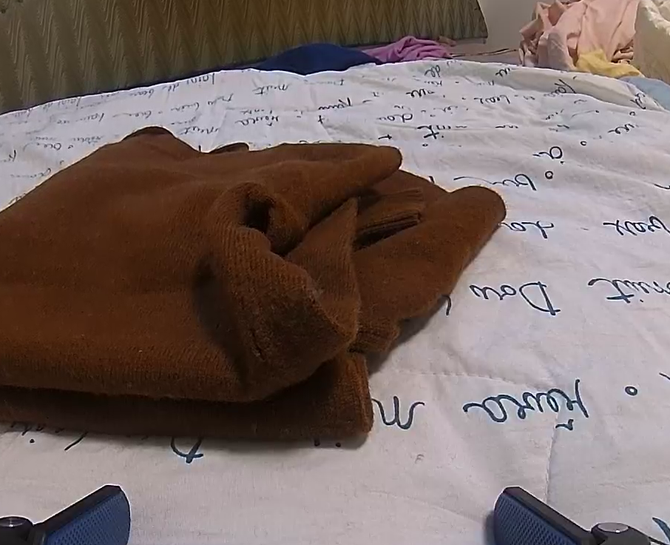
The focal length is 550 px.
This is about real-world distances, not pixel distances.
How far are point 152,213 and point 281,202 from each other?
66 mm

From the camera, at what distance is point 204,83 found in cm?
66.4

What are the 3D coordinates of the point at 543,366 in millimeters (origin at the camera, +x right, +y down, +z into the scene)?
(74, 31, 183)

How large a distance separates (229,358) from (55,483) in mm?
69

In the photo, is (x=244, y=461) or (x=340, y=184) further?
(x=340, y=184)

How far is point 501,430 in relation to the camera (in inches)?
6.23

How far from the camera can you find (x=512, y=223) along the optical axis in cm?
28.7

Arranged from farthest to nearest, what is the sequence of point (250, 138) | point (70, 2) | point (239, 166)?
point (70, 2), point (250, 138), point (239, 166)

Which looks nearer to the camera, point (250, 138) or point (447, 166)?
point (447, 166)

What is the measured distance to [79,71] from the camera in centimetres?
112.1

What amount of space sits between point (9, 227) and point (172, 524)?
0.529ft

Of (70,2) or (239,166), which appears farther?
(70,2)

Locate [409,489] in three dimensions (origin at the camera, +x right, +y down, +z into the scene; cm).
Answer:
(2.1, 5.8, 14.0)

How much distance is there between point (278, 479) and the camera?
14.5 centimetres

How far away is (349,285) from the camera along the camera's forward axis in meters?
0.171

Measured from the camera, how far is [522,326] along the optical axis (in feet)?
0.670

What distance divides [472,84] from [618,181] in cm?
38.1

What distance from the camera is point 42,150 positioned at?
1.619 feet

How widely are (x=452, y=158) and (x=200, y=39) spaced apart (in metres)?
1.159

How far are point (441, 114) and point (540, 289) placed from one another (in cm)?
35.4

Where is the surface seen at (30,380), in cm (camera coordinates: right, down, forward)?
(-9.9, 3.2, 15.8)

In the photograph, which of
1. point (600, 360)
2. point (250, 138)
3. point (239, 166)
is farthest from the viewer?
point (250, 138)

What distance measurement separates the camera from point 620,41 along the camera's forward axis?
33.25 inches
